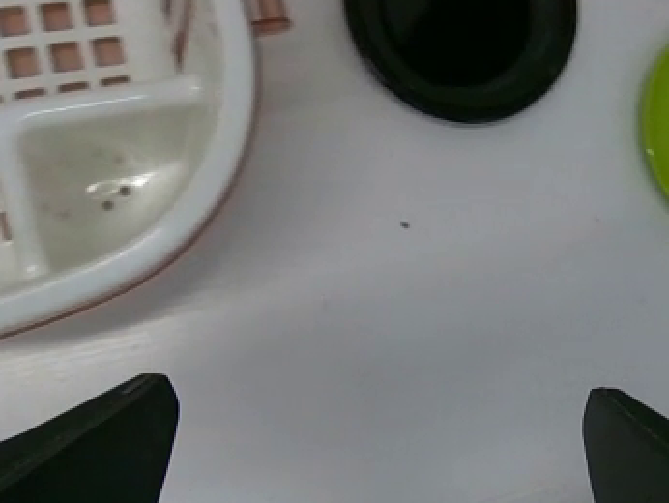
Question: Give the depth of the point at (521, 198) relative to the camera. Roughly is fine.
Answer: About 19 inches.

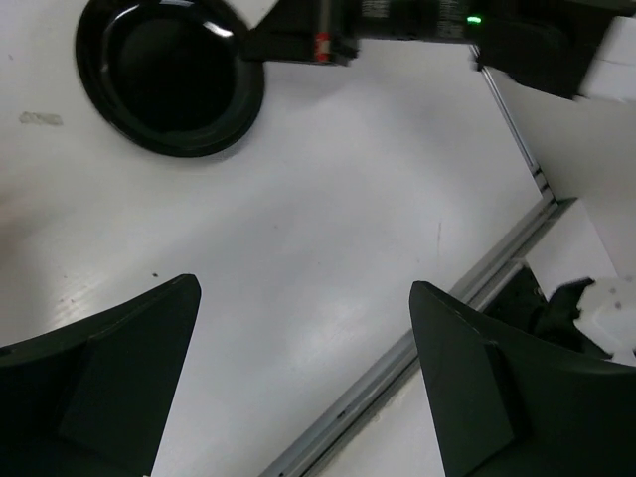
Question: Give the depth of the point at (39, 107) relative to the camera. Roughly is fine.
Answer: About 13 inches.

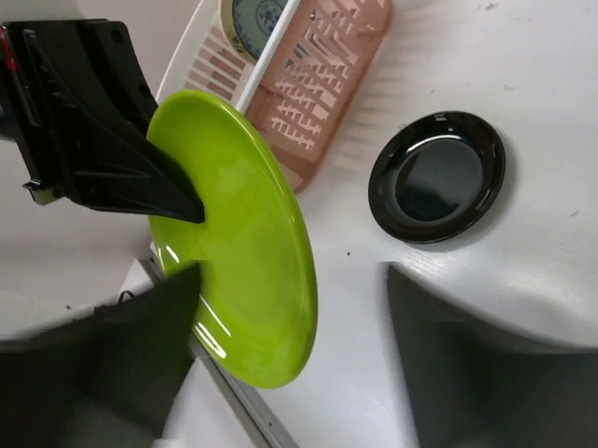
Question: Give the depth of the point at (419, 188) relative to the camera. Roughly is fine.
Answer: About 16 inches.

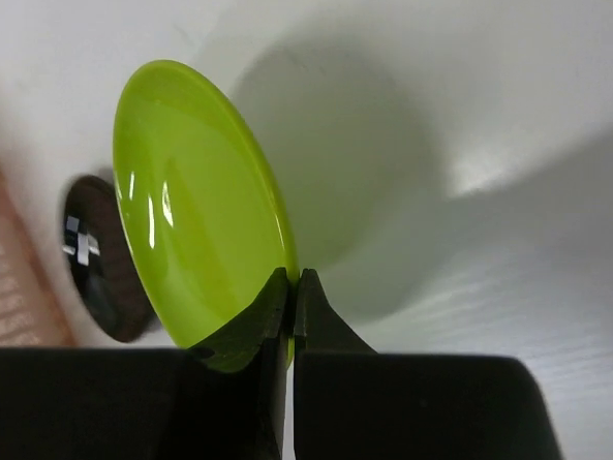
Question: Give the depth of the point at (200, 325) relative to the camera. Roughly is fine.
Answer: About 9 inches.

